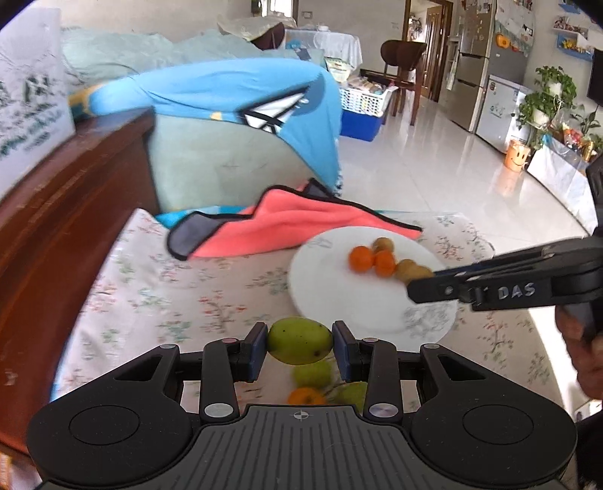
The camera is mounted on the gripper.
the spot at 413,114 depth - 2.149 metres.
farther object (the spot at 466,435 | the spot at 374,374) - The spot at 374,374.
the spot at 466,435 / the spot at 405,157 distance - 1.759 metres.
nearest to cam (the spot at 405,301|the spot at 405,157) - The spot at 405,301.
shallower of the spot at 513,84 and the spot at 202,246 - The spot at 202,246.
